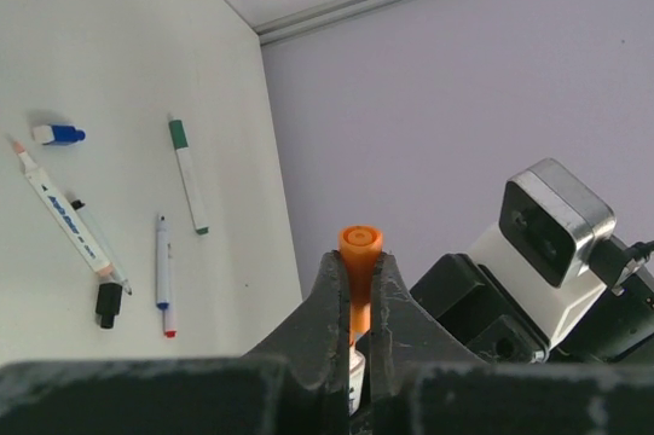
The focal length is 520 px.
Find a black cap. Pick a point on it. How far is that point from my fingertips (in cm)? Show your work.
Where the fingertips would meet: at (363, 267), depth ≈ 14.9 cm
Black cap: at (108, 300), depth ≈ 38.4 cm
Ahead = object depth − fingertip depth = 38.4 − 14.9 = 23.5 cm
Right of the fingertips ≈ -19.2 cm
Down from the fingertips ≈ 5.2 cm
Distance = √(ahead² + right² + down²) = √(23.5² + (-19.2)² + 5.2²) = 30.8 cm
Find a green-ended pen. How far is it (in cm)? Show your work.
Pixel: (197, 207)
Edges: (173, 117), (203, 233)
Apparent size = √((203 − 173)² + (233 − 117)²) = 120 px
Physical size ≈ 12.4 cm
Depth = focal length × physical size ÷ apparent size = 520 × 12.4 ÷ 120 = 53.7 cm
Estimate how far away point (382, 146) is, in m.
0.844
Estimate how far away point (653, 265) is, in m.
0.740
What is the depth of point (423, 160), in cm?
82.7
